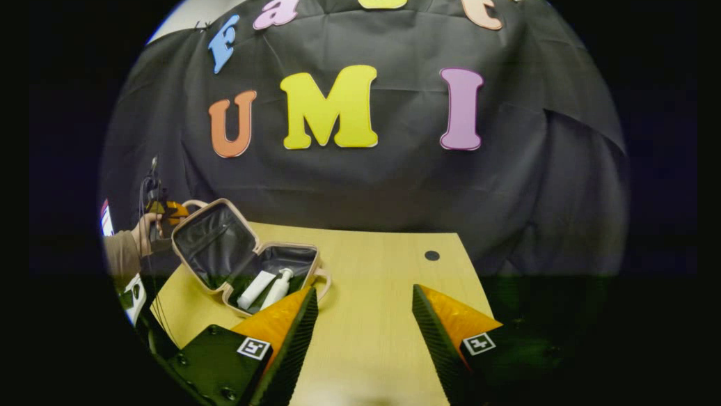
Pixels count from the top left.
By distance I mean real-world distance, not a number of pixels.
(1) What's the distance between the spot at pixel (300, 158) and the spot at pixel (206, 189)?
Solution: 0.579 metres.
(2) What distance is the spot at pixel (272, 128) from the camera at?
Solution: 0.764 metres.
(3) distance from camera to the spot at pixel (239, 84)?
Solution: 0.708 metres.
(4) Judging from the image, how far is the spot at pixel (272, 128) from the spot at pixel (370, 245)?
Solution: 0.607 metres.
